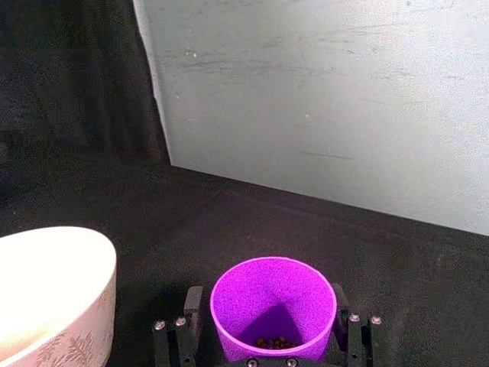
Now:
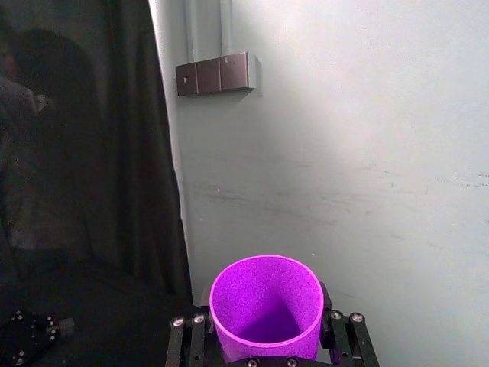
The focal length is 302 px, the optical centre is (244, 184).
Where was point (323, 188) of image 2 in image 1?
[320, 26]
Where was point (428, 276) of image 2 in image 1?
[440, 118]
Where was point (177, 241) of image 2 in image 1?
[153, 126]
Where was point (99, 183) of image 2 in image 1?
[46, 46]
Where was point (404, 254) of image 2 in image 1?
[414, 96]
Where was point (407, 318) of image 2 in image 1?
[411, 173]
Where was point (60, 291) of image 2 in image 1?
[14, 164]
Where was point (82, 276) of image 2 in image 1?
[40, 151]
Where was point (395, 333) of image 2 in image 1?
[396, 193]
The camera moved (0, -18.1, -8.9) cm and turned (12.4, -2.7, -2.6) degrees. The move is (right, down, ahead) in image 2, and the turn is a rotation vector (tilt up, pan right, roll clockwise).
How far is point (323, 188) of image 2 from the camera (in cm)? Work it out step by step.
Match in image 1: (320, 26)
Lens distortion: small
Corrected for the turn = (320, 26) rotated by (-12.4, 2.7, 2.6) degrees = (334, 104)
Shift in y = 104 − 188 = -84 px
Pixels from centre = 104 − 184 = -80 px
Depth = (focal length × move down − pixels from centre × move ahead) / shift = (302 × (-18.1) − (-80) × (-8.9)) / (-84) = (-5466.2 − 712) / (-84) = -6178.2 / (-84) = 73.5 cm
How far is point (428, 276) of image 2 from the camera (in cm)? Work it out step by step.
Match in image 1: (440, 118)
Lens distortion: small
Corrected for the turn = (440, 118) rotated by (-12.4, 2.7, 2.6) degrees = (458, 193)
Shift in y = 193 − 276 = -83 px
Pixels from centre = 193 − 184 = 9 px
Depth = (focal length × move down − pixels from centre × move ahead) / shift = (302 × (-18.1) − 9 × (-8.9)) / (-83) = (-5466.2 − (-80.1)) / (-83) = -5386.1 / (-83) = 64.9 cm
